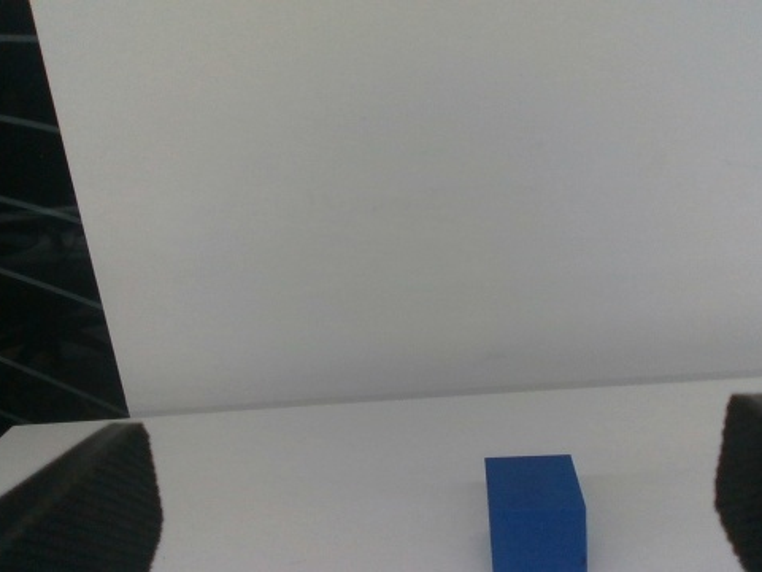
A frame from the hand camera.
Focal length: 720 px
(1) How far do I need to slide sideways to line up with the blue cube seen at (x=532, y=486) in cm? Round it.
Solution: 6 centimetres right.
(2) What vertical correction in the tool frame aligns the tool tip with the blue cube seen at (x=532, y=486) in cm? Round it.
Solution: 16 centimetres down.
(3) Give the along-axis distance from the fingertip plane to the blue cube seen at (x=532, y=486). Measure in cm. Round it.
Solution: Approximately 22 centimetres.
